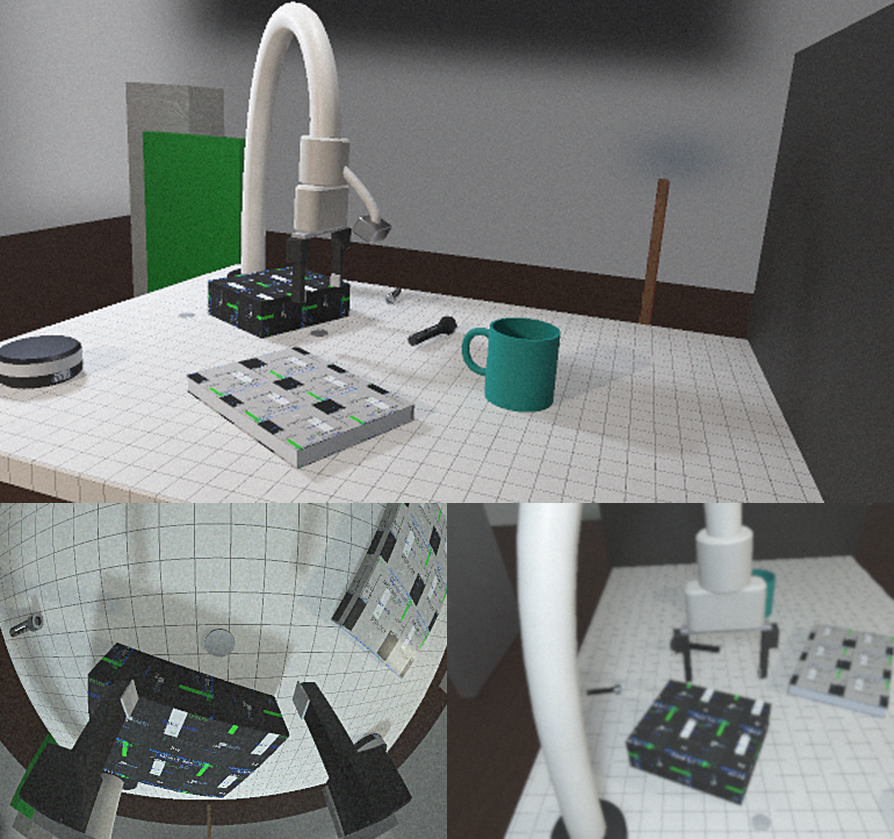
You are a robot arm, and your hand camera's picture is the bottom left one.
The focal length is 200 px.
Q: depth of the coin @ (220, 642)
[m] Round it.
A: 0.16 m
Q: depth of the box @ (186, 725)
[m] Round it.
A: 0.14 m
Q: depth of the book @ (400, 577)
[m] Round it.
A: 0.12 m
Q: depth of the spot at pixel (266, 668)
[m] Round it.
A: 0.18 m
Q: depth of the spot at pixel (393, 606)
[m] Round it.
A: 0.13 m
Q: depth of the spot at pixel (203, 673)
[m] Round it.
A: 0.18 m
